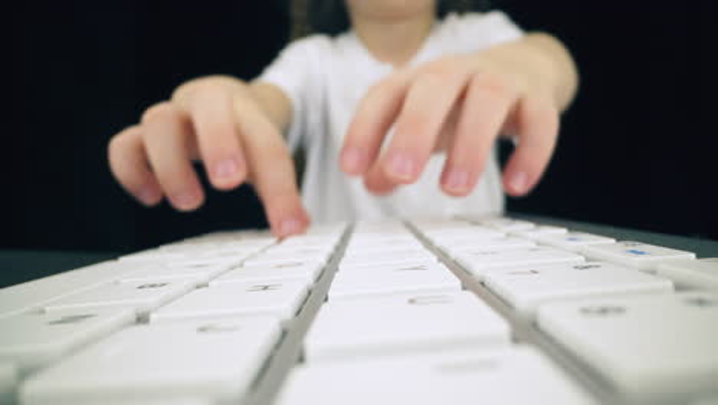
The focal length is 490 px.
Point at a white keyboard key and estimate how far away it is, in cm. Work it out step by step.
Location: (404, 327)
Edge pixels: (307, 335), (503, 321)
Size in the image = sqrt((503 - 307)^2 + (335 - 321)^2) = 196 px
Physical size: about 1.5 cm
Distance from the camera = focal length * physical size / size in the image = 490 * 1.5 / 196 = 3.8 cm
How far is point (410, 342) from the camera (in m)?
0.036
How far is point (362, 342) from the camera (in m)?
0.036
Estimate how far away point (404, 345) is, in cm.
3.6
